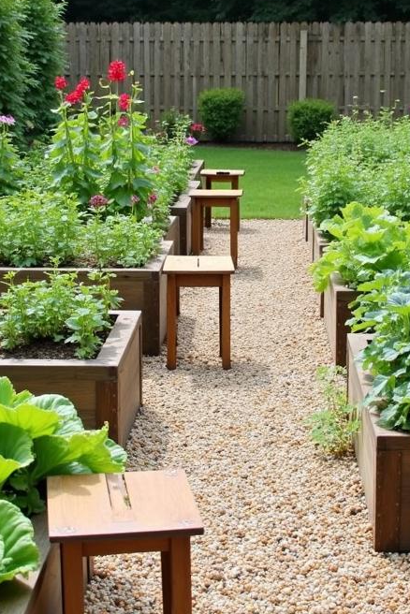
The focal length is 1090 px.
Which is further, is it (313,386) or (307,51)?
(307,51)

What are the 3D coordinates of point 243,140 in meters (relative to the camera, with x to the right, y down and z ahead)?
(0.63, -2.72, 17.71)

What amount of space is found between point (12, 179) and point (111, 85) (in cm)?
1099

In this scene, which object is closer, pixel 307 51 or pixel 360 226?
pixel 360 226

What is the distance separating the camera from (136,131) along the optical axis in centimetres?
660

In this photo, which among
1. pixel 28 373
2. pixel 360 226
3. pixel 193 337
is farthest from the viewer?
pixel 193 337

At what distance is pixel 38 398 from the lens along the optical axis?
3.05 m

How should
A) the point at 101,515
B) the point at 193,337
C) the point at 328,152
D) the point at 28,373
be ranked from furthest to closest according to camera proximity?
1. the point at 328,152
2. the point at 193,337
3. the point at 28,373
4. the point at 101,515

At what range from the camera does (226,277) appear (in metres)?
5.28

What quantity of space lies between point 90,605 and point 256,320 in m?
3.35

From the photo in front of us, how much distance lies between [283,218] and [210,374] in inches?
201

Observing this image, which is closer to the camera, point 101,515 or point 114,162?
point 101,515

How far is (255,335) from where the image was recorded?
604 cm

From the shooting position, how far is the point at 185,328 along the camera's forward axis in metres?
6.22

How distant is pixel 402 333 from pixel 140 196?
10.7ft

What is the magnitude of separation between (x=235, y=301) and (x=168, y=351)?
1534mm

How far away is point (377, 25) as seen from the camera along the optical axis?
1717cm

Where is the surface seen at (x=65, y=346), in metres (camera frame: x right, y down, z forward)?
(-0.55, 0.15, 4.33)

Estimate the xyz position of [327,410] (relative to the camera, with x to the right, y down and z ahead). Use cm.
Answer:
(50, 42, 450)

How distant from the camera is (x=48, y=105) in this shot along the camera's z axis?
11304mm

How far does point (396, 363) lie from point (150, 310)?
2109mm

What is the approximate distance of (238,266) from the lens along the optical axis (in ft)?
26.1

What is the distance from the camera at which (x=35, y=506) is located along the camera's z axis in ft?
9.44
